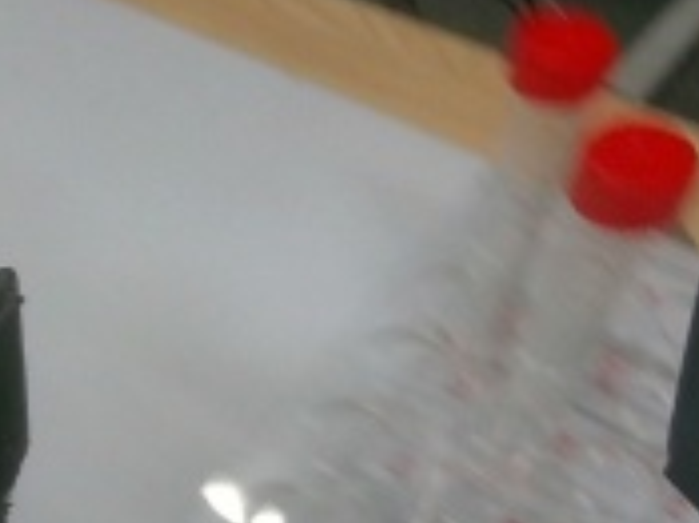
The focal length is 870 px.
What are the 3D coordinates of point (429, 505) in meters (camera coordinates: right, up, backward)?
(0.021, -0.067, -0.243)

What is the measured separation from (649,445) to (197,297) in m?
0.148

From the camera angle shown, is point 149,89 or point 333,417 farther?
point 149,89

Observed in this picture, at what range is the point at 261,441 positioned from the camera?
0.840 feet

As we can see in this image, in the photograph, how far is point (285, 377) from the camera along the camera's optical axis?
0.893ft

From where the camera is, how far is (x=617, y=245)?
0.162 m

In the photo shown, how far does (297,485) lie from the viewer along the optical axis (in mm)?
246

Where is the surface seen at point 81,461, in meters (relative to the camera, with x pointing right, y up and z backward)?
(-0.078, -0.058, -0.247)

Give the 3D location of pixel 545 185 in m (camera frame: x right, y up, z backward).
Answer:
(0.043, 0.017, -0.200)

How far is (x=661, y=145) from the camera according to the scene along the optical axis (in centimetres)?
15.6

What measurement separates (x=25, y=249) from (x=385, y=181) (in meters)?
0.136

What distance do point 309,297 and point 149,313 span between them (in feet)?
0.177

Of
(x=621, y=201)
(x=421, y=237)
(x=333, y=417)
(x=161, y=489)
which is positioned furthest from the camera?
(x=421, y=237)

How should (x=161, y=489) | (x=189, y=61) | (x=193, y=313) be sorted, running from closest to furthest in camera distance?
(x=161, y=489), (x=193, y=313), (x=189, y=61)

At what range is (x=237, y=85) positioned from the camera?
373 mm

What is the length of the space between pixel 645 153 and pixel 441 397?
0.131 metres

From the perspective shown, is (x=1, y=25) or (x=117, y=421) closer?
(x=117, y=421)

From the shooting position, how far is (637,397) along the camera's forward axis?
27.5cm

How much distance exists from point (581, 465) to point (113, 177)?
196mm

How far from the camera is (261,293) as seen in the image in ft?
0.967

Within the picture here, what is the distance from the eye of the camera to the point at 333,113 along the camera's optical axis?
0.363 meters

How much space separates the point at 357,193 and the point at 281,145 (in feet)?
0.132

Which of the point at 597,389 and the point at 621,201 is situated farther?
the point at 597,389
